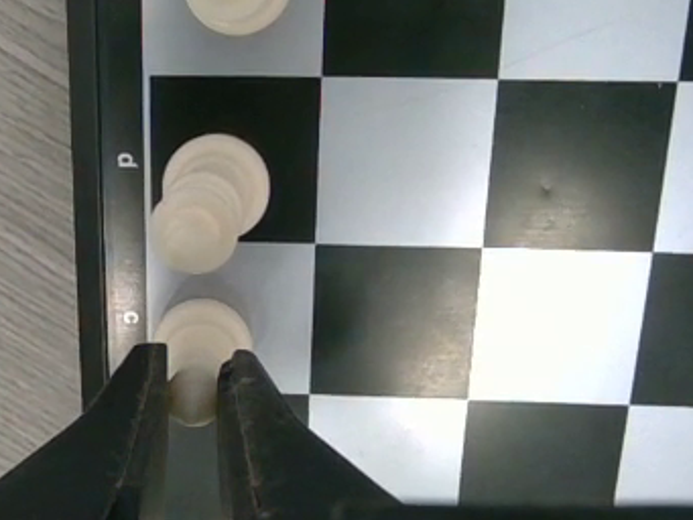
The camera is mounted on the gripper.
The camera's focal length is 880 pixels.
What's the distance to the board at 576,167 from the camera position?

I'd say 16.9 centimetres.

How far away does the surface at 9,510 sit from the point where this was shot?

Looks like 7.4 centimetres.

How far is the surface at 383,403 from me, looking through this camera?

Roughly 18.0 centimetres from the viewpoint.

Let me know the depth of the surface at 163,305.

Estimated at 17.0 centimetres.

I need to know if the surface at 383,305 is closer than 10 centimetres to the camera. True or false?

false

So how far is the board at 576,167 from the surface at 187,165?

About 7.1 centimetres.

